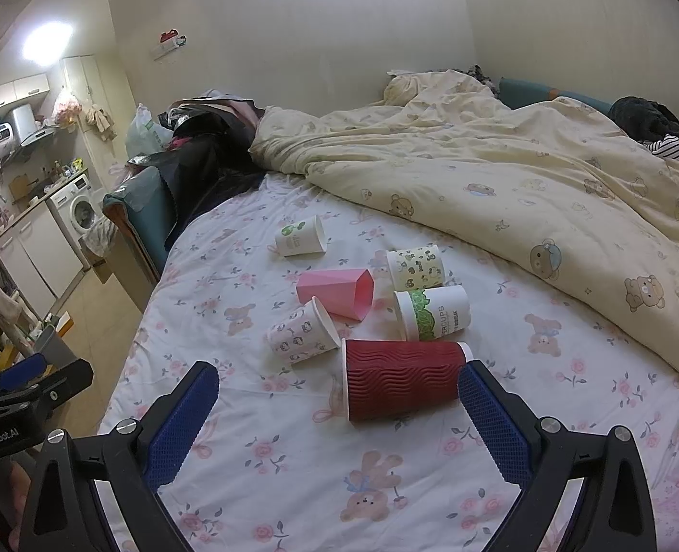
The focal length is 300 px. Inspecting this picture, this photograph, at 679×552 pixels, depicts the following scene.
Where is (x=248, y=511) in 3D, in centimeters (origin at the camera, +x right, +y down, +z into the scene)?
(-8.8, 22.9, 21.1)

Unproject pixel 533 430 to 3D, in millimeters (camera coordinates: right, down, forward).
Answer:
(55, 44, 62)

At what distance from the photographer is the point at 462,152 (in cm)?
65.6

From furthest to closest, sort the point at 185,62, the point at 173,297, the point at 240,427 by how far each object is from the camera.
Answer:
the point at 185,62 → the point at 173,297 → the point at 240,427

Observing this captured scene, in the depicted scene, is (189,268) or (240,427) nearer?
(240,427)

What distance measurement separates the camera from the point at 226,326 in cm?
42.6

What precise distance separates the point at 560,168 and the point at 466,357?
494mm

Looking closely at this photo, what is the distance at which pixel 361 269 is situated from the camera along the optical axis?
15.50 inches

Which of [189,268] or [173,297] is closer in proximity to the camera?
[173,297]

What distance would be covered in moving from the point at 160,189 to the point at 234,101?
30.84 inches

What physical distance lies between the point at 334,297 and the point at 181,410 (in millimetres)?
309

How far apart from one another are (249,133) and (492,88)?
1237 mm

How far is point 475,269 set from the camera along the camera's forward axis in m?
0.406

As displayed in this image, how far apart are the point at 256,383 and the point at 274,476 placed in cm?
12.4

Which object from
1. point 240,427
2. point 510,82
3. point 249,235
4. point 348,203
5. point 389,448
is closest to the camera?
point 389,448

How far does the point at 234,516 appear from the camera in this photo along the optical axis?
8.10 inches

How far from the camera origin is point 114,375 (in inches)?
39.90

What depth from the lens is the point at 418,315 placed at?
12.22 inches

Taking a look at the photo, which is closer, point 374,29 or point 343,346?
point 343,346

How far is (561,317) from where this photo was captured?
30.0 centimetres

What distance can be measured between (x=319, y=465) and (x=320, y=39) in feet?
5.587

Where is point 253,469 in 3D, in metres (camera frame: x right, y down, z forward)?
(-0.089, 0.200, 0.251)

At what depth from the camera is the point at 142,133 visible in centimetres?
91.8
